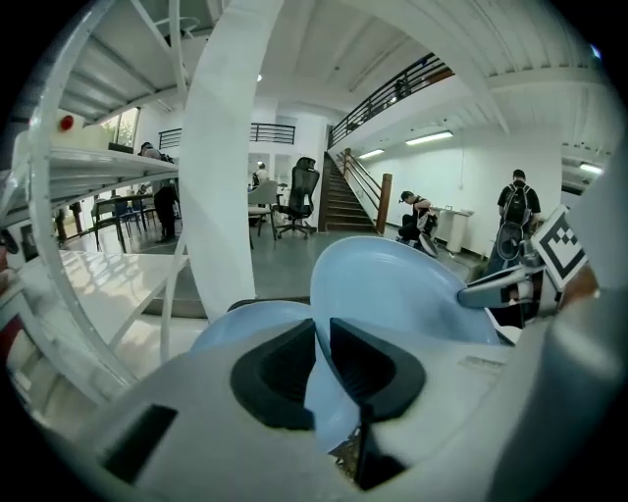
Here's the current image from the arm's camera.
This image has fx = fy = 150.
* **the spot at pixel (x=388, y=200)-the spot at pixel (x=246, y=203) closer to camera:** spot at pixel (x=246, y=203)
* **the spot at pixel (x=326, y=200) depth estimate (m):** 2.54
* **farther from viewpoint the spot at pixel (x=203, y=326) vs the staircase seen at (x=352, y=191):** staircase seen at (x=352, y=191)
* **the spot at pixel (x=363, y=138) vs the spot at pixel (x=438, y=200) depth delta (m):** 0.56
* **line length the spot at pixel (x=438, y=200) to the staircase seen at (x=352, y=191) (m):** 2.21
* **depth reading for the spot at pixel (x=340, y=193) (m):** 3.75
